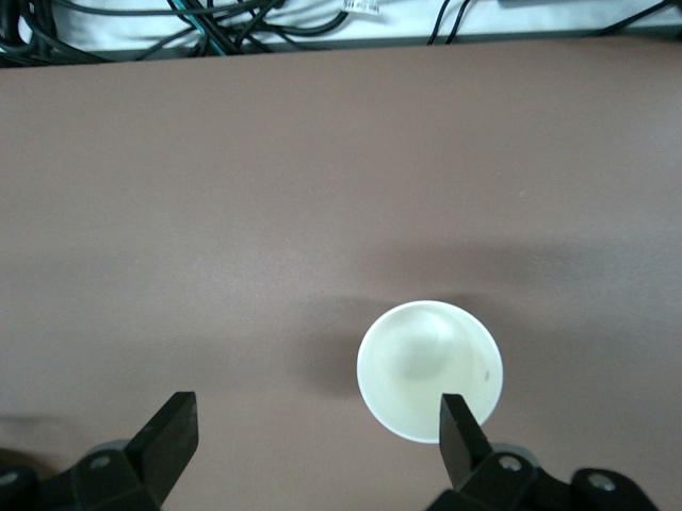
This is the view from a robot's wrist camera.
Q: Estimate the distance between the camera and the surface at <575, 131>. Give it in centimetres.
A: about 30 cm
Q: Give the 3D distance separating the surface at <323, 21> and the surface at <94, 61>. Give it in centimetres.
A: about 20 cm
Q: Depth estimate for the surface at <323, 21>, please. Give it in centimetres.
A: about 33 cm
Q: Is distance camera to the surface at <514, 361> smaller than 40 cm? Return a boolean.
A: true
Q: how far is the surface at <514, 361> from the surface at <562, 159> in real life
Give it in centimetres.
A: about 15 cm
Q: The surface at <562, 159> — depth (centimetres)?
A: about 30 cm
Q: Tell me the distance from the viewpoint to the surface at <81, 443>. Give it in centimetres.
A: about 33 cm
